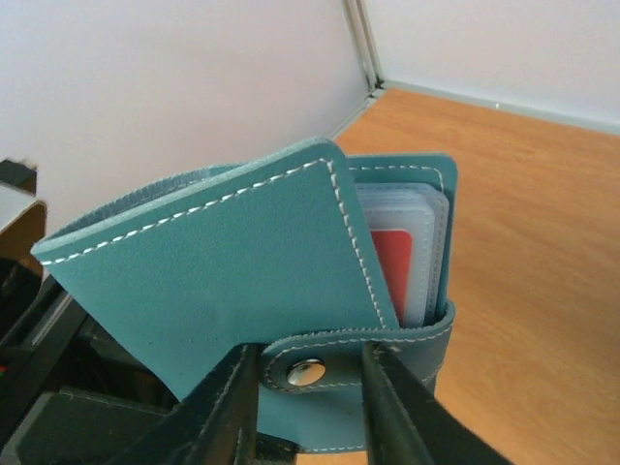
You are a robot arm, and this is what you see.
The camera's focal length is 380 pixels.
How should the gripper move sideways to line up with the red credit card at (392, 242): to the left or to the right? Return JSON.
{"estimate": "right"}
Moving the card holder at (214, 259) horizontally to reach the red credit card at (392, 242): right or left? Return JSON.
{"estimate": "right"}
